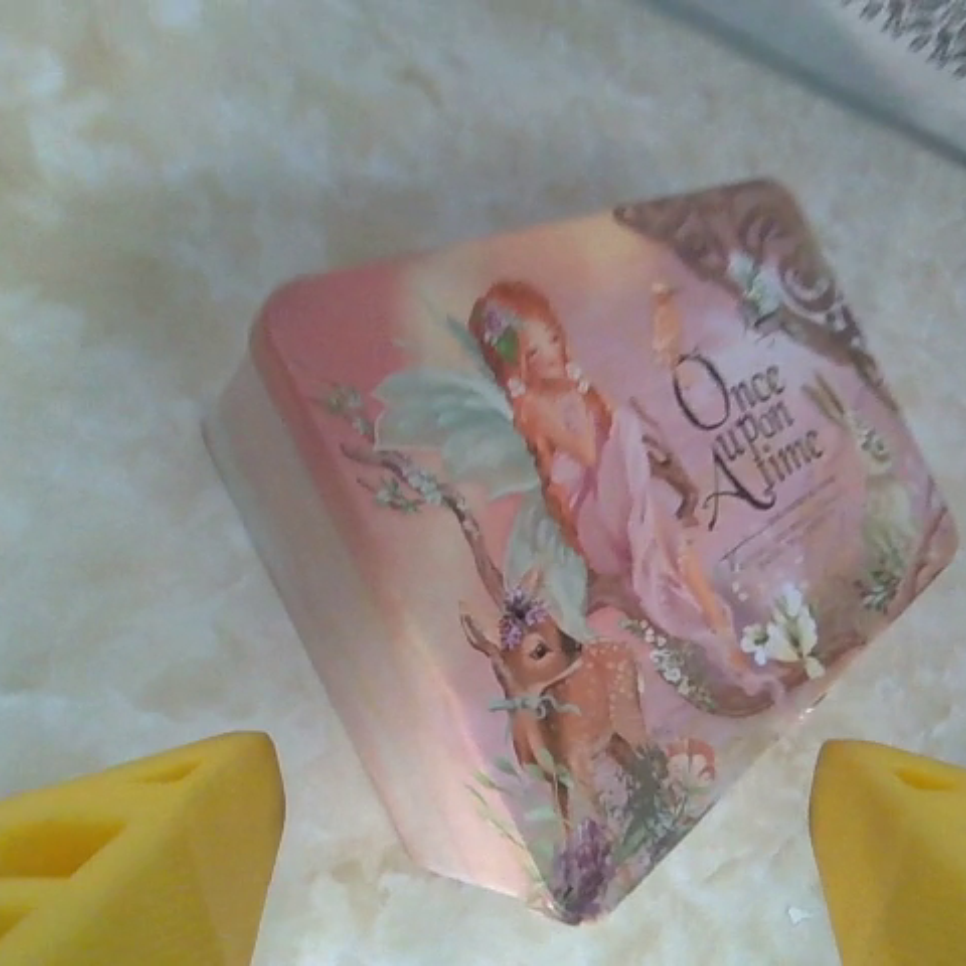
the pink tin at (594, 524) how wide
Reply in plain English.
Probably around 17.6 cm.

